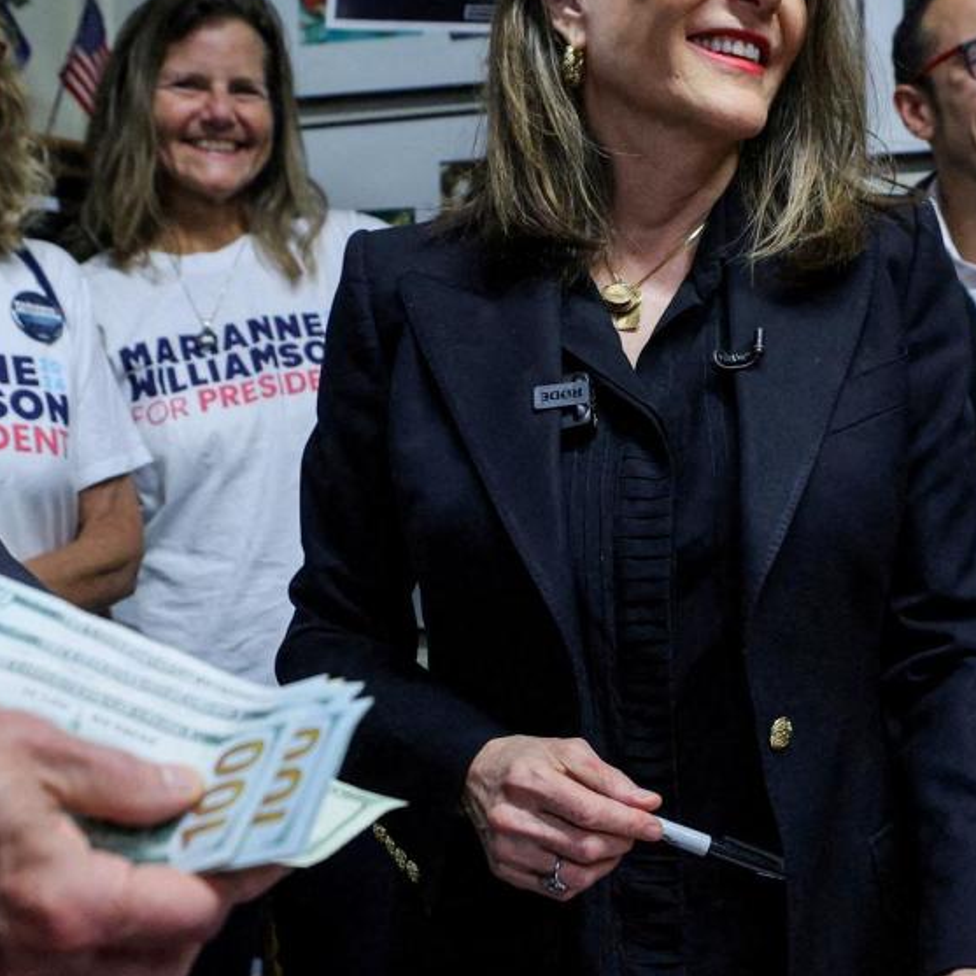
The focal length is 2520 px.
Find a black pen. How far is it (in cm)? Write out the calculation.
Location: (722, 850)
Edges: (664, 831), (782, 868)
Size in pixels = √((782 - 664)² + (868 - 831)²) = 124 px
Real size ≈ 7.3 cm
Depth = focal length · real size / size in pixels = 2520 · 7.3 / 124 = 148.4 cm
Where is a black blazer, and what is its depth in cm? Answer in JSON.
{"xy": [813, 621], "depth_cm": 155.8}
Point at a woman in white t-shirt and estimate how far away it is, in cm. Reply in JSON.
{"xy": [211, 309], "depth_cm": 250.1}
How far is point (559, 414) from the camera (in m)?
1.598
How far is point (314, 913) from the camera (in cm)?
244.4
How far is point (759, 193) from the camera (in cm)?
169.1
